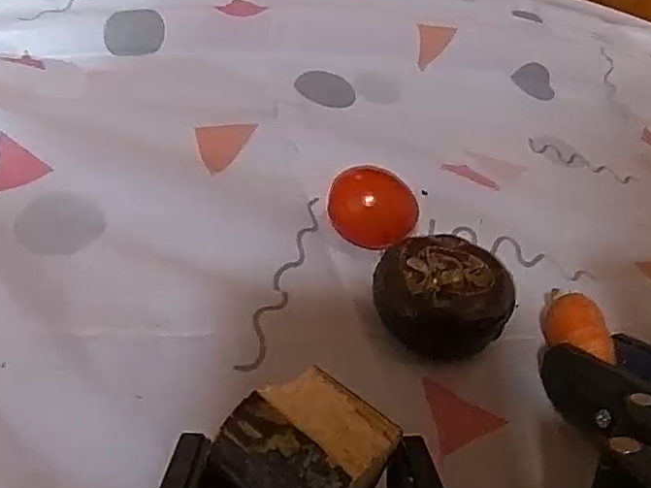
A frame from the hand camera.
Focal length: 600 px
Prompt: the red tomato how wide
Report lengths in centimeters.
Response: The span of the red tomato from edge to edge is 3.2 centimetres.

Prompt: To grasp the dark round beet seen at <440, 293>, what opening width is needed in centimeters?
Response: Width-wise, the dark round beet seen at <440, 293> comes in at 4.0 centimetres.

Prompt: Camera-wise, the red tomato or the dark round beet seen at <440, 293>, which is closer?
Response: In this photo, of the red tomato and the dark round beet seen at <440, 293>, the one closer to the camera is the dark round beet.

